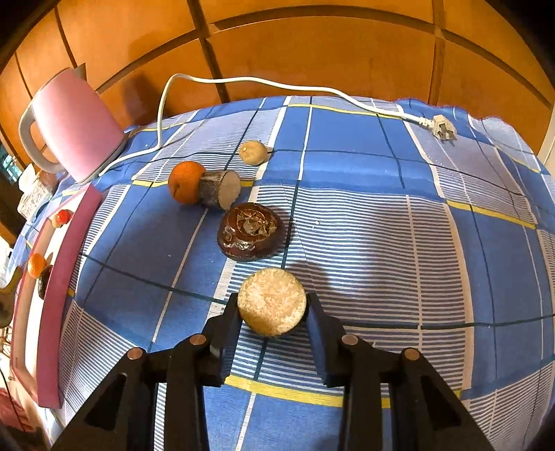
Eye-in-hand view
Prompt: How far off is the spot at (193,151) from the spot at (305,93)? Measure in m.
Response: Somewhere around 0.190 metres.

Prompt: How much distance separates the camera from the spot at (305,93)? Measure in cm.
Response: Somewhere near 26.8 centimetres.

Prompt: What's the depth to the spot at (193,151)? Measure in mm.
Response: Maybe 237 millimetres.

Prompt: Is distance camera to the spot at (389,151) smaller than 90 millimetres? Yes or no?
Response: No.

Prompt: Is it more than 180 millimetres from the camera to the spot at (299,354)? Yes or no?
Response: No.

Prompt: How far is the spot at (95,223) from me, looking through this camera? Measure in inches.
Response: Roughly 7.7 inches.

